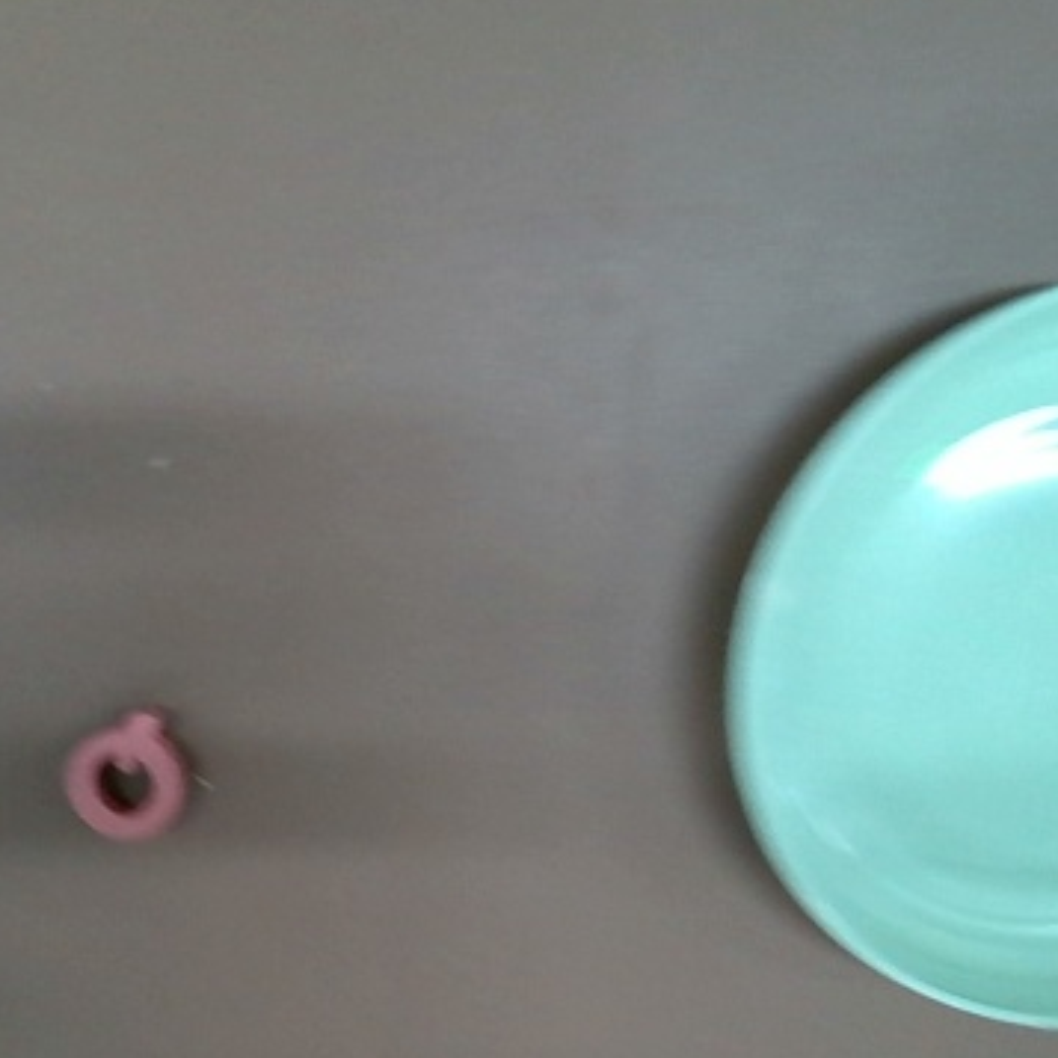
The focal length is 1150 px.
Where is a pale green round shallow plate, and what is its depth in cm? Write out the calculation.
Pixel: (1015, 659)
Endpoints: (1015, 303), (1015, 1020)
Size in pixels = 1020 - 303 = 717 px
Physical size ≈ 19.0 cm
Distance from the camera = focal length × physical size / size in pixels = 1150 × 19.0 / 717 = 30.5 cm
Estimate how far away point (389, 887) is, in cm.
33.6
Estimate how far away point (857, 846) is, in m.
0.316
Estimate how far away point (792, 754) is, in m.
0.308
